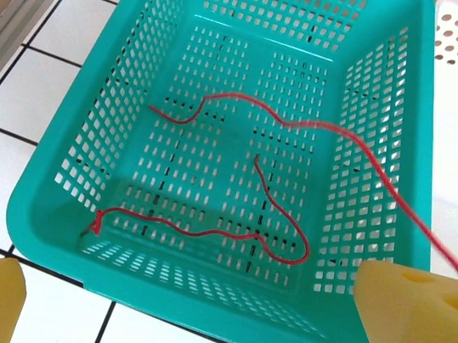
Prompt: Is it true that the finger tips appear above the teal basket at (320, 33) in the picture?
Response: Nope.

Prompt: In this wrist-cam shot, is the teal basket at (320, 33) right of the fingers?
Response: yep

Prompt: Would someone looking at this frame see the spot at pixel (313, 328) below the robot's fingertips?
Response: Yep.

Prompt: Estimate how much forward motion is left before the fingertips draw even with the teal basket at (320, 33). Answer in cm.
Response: That'd be 33.6 centimeters.

